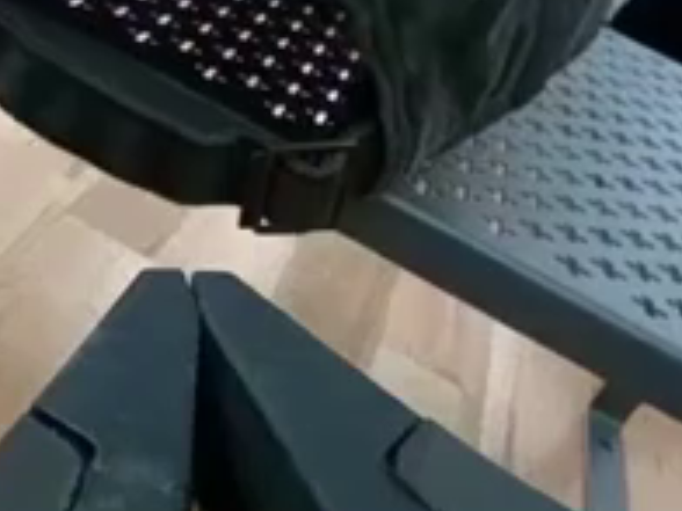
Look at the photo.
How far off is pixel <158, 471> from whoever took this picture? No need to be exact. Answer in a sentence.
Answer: The estimated depth of pixel <158, 471> from the camera is 7 cm.
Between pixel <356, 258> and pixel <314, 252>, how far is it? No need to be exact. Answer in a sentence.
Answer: The straight-line distance between pixel <314, 252> and pixel <356, 258> is 2 cm.
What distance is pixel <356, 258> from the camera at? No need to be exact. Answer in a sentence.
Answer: Relative to the camera, pixel <356, 258> sits at a depth of 50 cm.
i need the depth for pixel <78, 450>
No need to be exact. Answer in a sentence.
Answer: The range from the camera to pixel <78, 450> is 7 cm.
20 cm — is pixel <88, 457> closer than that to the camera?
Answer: Yes.
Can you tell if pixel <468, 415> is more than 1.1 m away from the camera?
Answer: No.
